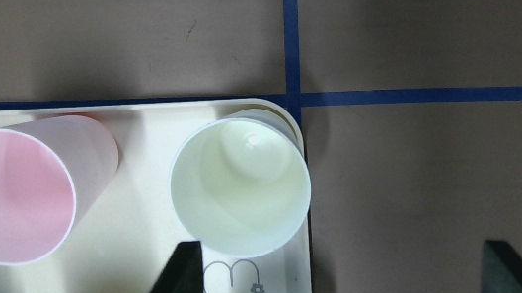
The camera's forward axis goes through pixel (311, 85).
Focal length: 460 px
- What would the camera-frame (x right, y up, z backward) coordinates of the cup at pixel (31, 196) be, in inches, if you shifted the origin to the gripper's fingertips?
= (-7.7, -0.6, -5.4)
